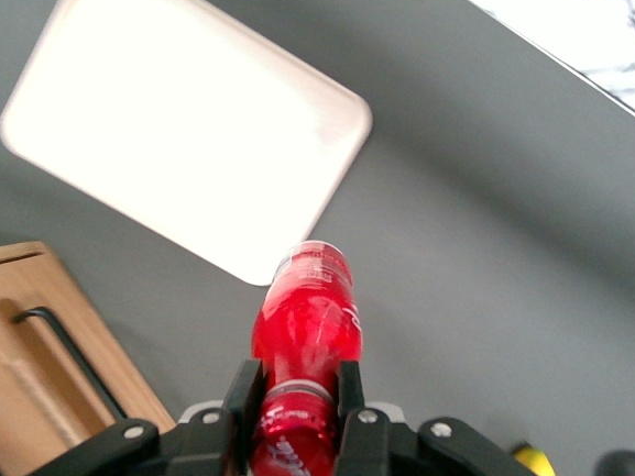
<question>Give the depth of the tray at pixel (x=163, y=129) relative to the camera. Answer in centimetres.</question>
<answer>About 51.7 cm</answer>
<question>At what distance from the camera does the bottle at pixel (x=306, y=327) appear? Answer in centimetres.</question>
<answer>About 16.4 cm</answer>
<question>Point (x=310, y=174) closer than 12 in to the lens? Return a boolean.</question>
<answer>False</answer>
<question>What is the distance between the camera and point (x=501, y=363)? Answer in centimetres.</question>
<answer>About 57.1 cm</answer>
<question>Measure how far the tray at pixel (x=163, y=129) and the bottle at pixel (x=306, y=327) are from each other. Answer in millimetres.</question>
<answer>About 431 mm</answer>
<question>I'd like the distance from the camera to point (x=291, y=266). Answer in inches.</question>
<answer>About 8.9 in</answer>
